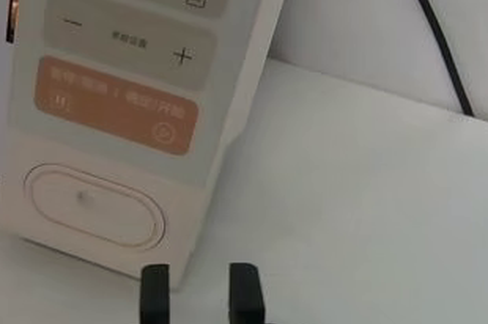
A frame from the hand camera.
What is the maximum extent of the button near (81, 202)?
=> Roughly 5.7 centimetres
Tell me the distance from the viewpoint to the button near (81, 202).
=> Roughly 24.1 centimetres
